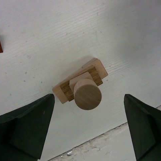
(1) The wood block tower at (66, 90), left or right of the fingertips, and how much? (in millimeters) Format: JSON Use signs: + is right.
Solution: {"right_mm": -35}
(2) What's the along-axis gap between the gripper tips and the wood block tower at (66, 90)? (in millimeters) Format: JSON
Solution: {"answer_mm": 39}
